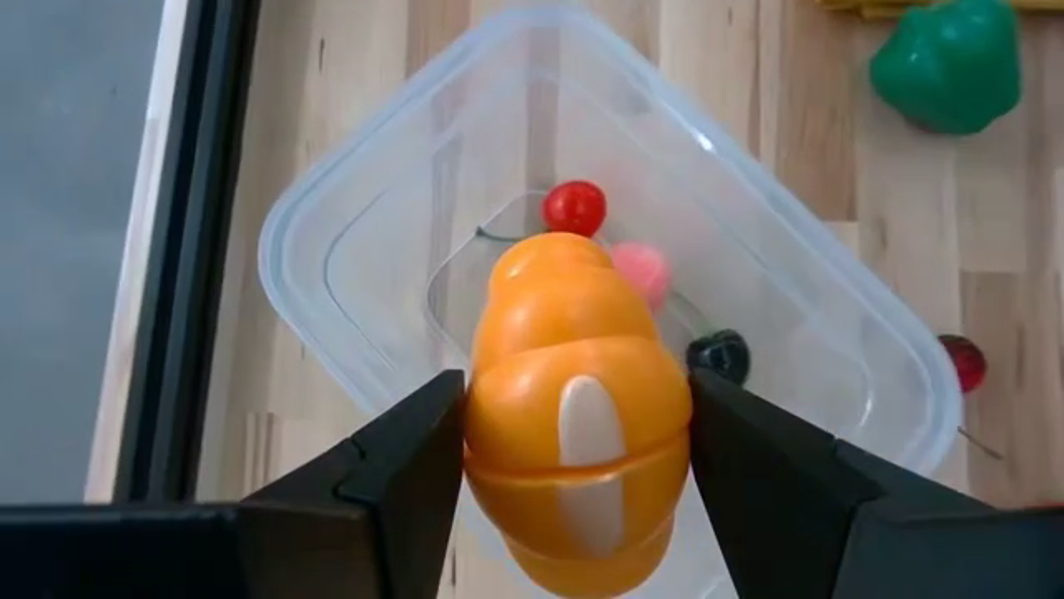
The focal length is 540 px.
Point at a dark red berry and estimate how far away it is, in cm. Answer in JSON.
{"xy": [719, 351], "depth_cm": 21.0}
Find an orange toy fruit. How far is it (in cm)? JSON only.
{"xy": [577, 410], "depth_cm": 8.5}
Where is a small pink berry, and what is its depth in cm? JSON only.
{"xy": [640, 263], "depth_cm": 20.2}
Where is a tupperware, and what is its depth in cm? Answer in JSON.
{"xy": [541, 107], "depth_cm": 24.2}
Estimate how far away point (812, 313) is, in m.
0.231
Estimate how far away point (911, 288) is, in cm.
23.3
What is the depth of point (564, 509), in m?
0.087
